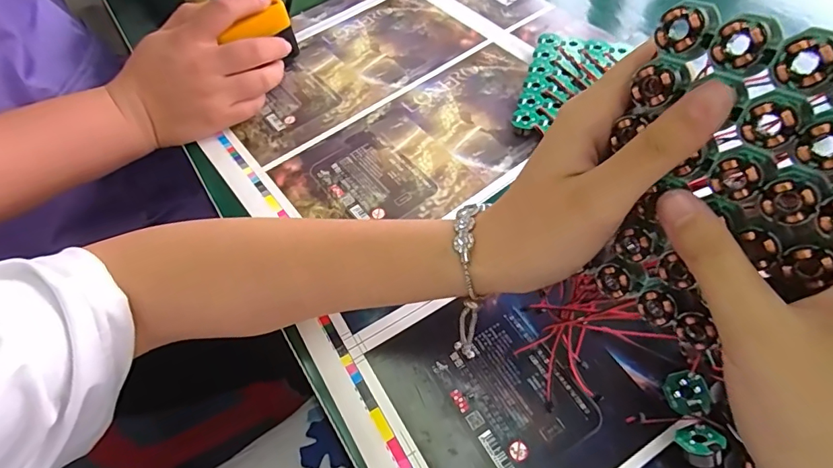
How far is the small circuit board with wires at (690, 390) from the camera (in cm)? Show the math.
Endpoints: (663, 393), (711, 393)
Physical size ≈ 2.4 cm
Apparent size = 711 - 663 = 48 px
Focal length ≈ 470 px
Depth = focal length · physical size / apparent size = 470 · 2.4 / 48 = 23.5 cm
